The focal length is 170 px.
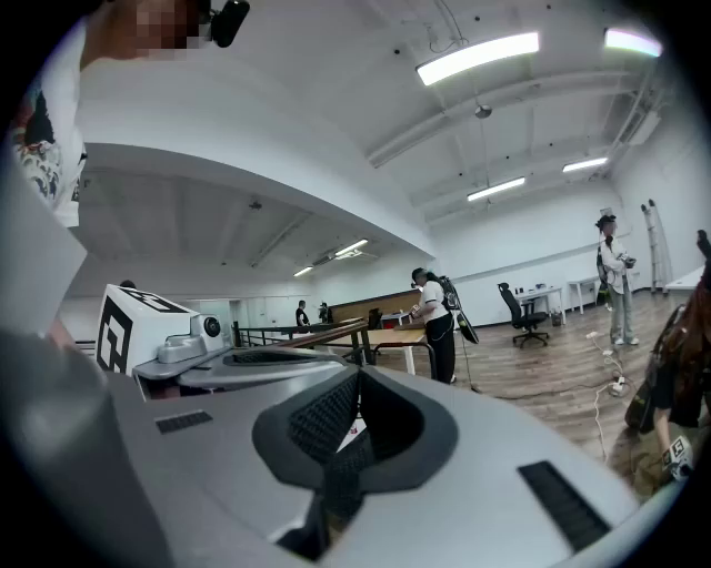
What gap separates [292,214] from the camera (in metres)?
3.71

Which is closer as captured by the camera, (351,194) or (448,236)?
(351,194)

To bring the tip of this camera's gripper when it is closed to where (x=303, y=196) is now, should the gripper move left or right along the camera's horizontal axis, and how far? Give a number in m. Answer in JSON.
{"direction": "left", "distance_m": 0.467}

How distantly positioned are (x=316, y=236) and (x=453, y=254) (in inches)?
162.43

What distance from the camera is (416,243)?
10.689ft

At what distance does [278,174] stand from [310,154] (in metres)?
0.57

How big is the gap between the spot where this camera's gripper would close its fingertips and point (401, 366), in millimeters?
3139

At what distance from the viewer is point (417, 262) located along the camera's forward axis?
16.635 feet

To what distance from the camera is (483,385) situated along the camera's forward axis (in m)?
1.51

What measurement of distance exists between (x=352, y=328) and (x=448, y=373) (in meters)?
1.29

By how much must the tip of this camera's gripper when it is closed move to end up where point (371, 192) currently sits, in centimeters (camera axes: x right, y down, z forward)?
(20.8, -140.2, 211.1)

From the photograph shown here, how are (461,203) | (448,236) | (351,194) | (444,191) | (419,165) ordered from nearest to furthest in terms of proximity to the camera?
1. (351,194)
2. (419,165)
3. (444,191)
4. (461,203)
5. (448,236)

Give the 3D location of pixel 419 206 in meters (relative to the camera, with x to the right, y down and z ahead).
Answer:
(1.488, -1.912, 3.678)

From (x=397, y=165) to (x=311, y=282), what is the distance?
527.7cm

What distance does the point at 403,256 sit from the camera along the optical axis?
5.36 metres

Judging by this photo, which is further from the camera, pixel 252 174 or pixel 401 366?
pixel 401 366

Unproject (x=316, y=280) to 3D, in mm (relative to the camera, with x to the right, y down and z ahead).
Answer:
(-1699, -242, 6722)

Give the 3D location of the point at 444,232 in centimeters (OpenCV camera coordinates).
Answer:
(254.9, -157.0, 444.3)

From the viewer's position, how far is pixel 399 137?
1.93 metres

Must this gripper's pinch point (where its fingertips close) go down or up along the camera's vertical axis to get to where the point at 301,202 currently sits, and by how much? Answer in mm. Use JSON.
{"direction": "up", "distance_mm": 826}

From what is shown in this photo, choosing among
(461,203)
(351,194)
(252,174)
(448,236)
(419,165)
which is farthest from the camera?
(448,236)

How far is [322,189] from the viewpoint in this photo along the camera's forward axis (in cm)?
145.8

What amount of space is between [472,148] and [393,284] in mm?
4337

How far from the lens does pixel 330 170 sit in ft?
5.25

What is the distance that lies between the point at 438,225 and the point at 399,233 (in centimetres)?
270.1

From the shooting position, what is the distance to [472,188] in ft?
9.37

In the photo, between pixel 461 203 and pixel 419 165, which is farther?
pixel 461 203
